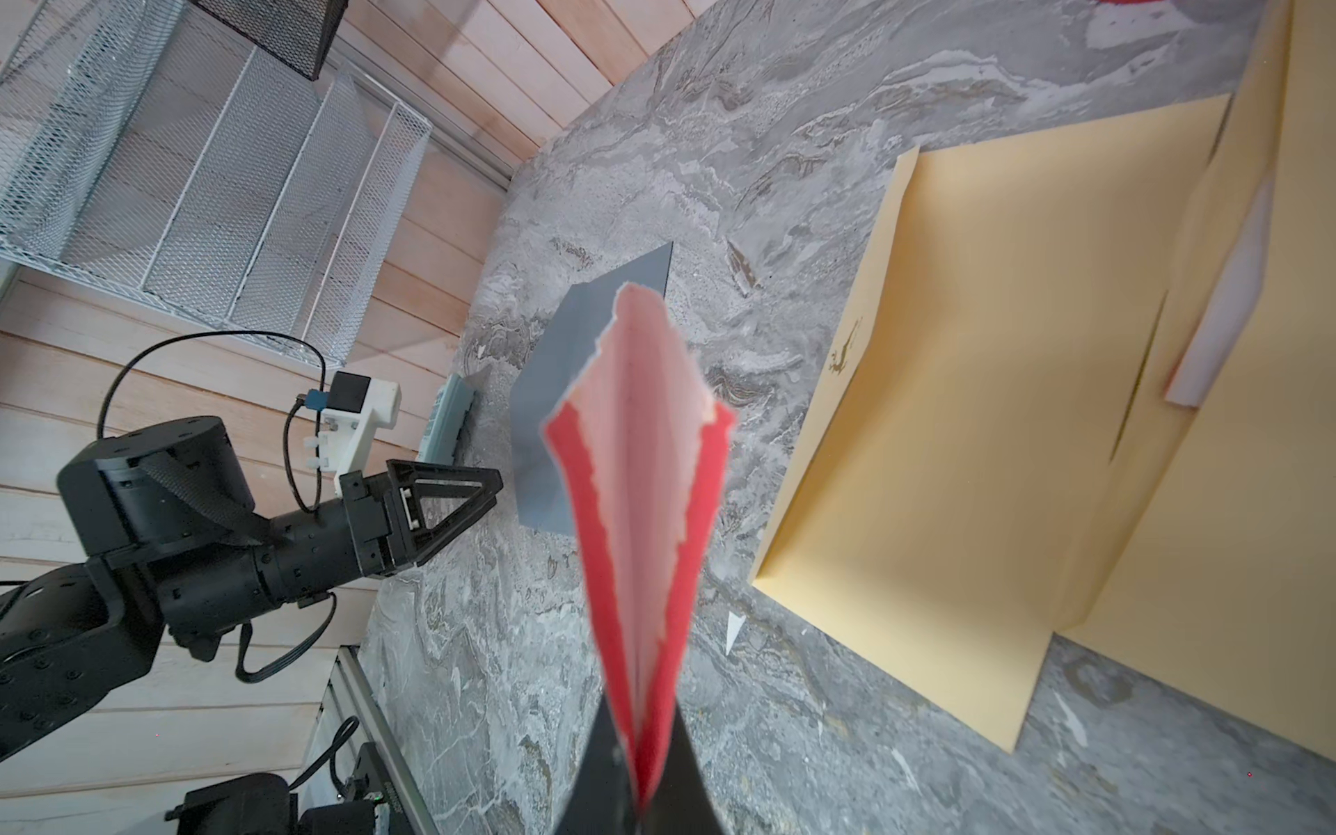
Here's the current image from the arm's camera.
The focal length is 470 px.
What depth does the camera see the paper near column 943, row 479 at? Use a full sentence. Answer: From where the picture was taken, the paper near column 943, row 479 is about 0.189 metres away.
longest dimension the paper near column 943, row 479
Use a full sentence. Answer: Measured end to end, the paper near column 943, row 479 is approximately 0.222 metres.
